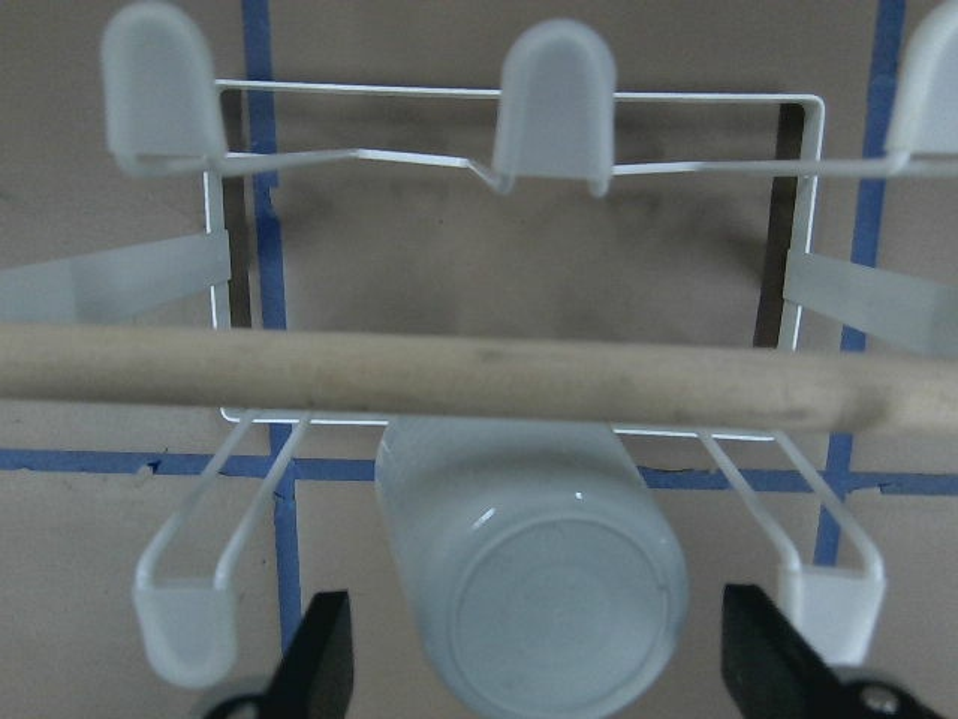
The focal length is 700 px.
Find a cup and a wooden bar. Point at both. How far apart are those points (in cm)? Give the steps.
Cup: pixel (530, 592), depth ≈ 13.8 cm
Wooden bar: pixel (448, 375), depth ≈ 11.1 cm
Offset in the image plane ≈ 4.6 cm
Depth offset = 13.8 - 11.1 = 2.7 cm
Straight-line distance = sqrt(offset in the image plane^2 + depth offset^2) = sqrt(4.6^2 + 2.7^2) = 5.3 cm
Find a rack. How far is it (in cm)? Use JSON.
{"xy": [556, 90], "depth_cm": 11.6}
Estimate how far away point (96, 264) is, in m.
0.188
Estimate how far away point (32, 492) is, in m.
0.310
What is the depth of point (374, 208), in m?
0.277
